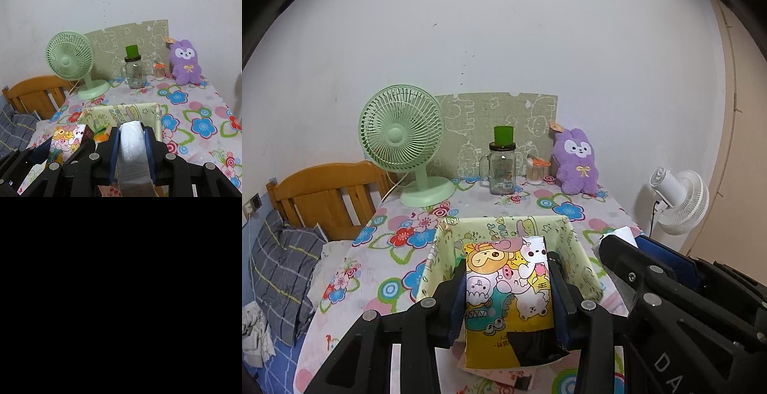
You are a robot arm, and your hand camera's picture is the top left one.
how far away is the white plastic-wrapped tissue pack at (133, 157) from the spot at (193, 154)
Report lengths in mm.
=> roughly 233 mm
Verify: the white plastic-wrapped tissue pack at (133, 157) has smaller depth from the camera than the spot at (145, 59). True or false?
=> true
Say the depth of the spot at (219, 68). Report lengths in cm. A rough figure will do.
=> roughly 57 cm
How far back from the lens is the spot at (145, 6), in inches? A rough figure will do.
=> roughly 20 in
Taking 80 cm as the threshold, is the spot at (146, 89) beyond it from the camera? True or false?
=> false
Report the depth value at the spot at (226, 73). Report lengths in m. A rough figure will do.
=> roughly 0.57 m
